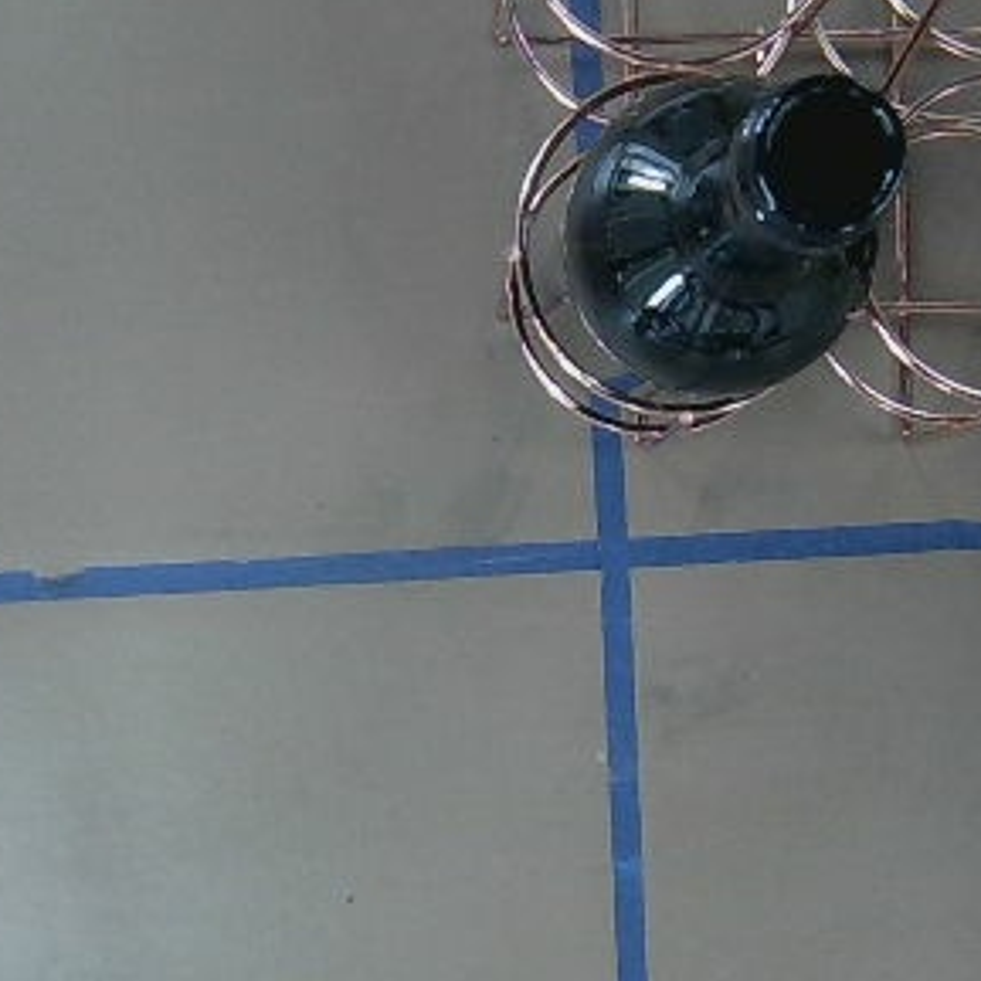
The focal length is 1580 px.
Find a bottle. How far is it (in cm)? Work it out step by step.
Location: (700, 286)
Opposite edges: (730, 79), (742, 398)
Size in pixels = sqrt((742 - 730)^2 + (398 - 79)^2) = 319 px
True size ≈ 7.0 cm
Depth = focal length * true size / size in pixels = 1580 * 7.0 / 319 = 34.7 cm
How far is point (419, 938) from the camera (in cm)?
52.5
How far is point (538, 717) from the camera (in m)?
0.52
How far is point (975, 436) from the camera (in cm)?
52.2
